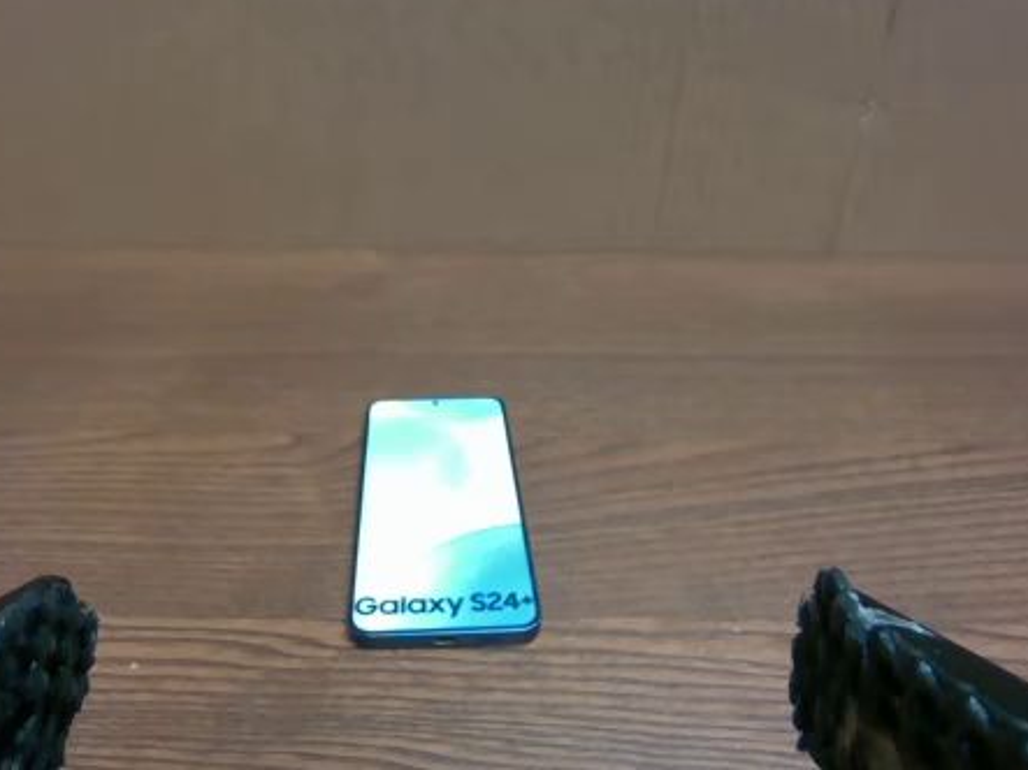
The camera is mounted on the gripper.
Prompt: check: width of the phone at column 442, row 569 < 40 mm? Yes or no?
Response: No

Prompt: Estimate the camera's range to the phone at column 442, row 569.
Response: The camera is separated from the phone at column 442, row 569 by 309 mm.

